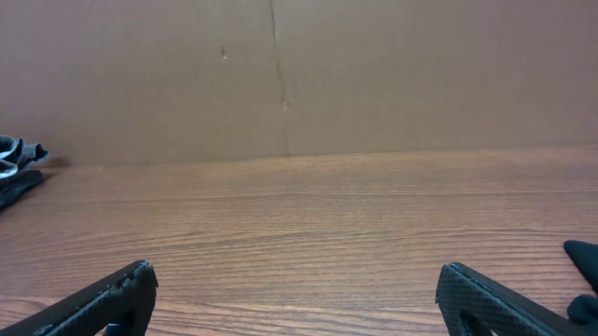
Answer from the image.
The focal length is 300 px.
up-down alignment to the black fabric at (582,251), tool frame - down by 0.140 m
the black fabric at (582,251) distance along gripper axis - 0.179 m
